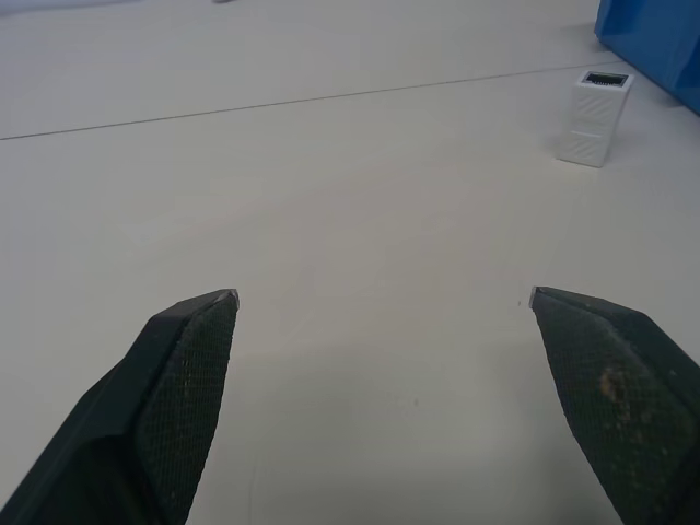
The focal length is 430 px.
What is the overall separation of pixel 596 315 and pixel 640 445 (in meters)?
0.022

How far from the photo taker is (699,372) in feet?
0.202

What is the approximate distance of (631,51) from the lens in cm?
27.0

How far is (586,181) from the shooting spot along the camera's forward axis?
203 mm

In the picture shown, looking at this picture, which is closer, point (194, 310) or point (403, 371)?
point (194, 310)

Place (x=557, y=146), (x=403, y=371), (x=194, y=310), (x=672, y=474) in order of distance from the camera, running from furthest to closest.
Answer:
1. (x=557, y=146)
2. (x=403, y=371)
3. (x=194, y=310)
4. (x=672, y=474)

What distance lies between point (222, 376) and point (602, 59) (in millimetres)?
340

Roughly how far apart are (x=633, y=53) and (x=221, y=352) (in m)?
0.310

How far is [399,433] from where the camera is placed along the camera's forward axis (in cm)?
11.2

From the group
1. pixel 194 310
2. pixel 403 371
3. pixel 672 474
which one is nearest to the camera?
pixel 672 474

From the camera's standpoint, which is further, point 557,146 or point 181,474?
point 557,146

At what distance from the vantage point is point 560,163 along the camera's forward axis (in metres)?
0.215

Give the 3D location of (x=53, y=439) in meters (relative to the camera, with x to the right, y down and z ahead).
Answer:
(-0.040, 0.024, 0.058)

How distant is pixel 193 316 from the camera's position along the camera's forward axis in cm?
7.9

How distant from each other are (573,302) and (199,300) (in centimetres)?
7.5

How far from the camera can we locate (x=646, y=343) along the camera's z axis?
0.221 feet

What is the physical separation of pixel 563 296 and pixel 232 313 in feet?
0.235

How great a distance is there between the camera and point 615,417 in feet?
0.228

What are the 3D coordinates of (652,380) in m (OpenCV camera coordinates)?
(0.044, 0.017, 0.062)

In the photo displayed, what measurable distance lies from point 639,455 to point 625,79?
7.16 inches

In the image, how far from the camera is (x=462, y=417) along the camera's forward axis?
0.113 metres

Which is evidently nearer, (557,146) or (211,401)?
(211,401)

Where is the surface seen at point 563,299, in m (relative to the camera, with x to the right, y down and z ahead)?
(0.044, 0.007, 0.088)
